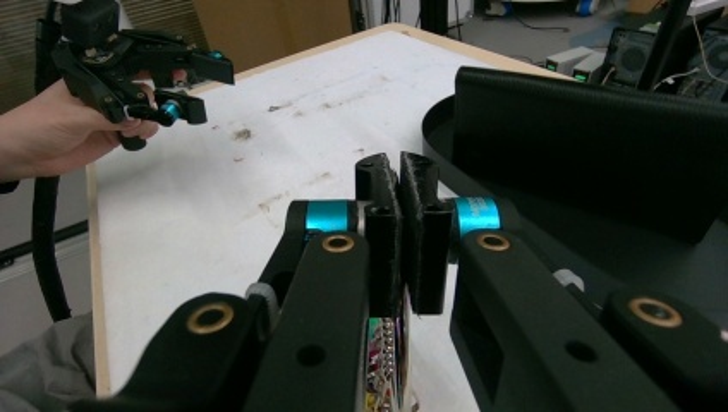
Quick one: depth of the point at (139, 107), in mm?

292 mm

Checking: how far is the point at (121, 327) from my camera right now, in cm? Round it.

26 cm

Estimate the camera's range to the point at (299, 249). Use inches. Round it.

3 in

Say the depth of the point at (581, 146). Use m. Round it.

0.26 m

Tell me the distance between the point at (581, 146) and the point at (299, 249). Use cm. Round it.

25 cm

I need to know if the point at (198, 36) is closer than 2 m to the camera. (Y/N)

N

